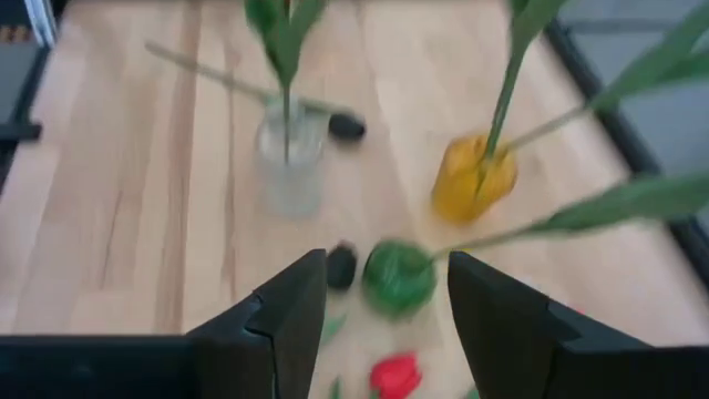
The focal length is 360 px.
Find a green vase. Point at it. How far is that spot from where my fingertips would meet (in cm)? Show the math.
Where the fingertips would meet: at (391, 262), depth: about 10.9 cm
Green vase: at (398, 276), depth: about 29.3 cm
Forward = object depth - fingertip depth = 29.3 - 10.9 = 18.4 cm
Right of the fingertips: about 2.4 cm
Down from the fingertips: about 4.3 cm
Total distance = sqrt(forward^2 + right^2 + down^2) = sqrt(18.4^2 + 2.4^2 + 4.3^2) = 19.0 cm
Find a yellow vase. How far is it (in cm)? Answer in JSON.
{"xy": [472, 176], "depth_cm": 32.7}
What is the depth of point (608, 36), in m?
2.029
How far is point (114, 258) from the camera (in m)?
0.338
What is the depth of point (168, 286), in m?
0.330
